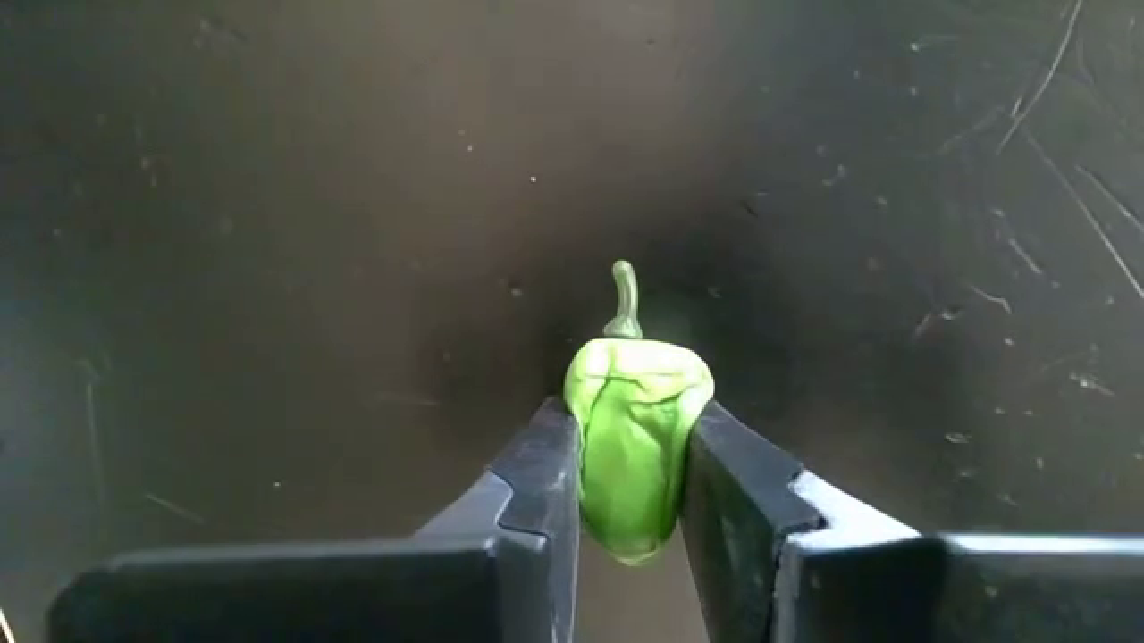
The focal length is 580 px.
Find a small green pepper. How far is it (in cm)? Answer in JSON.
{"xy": [633, 440], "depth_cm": 9.4}
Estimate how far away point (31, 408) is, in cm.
13.4
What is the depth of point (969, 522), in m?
0.112
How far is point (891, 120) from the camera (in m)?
0.101
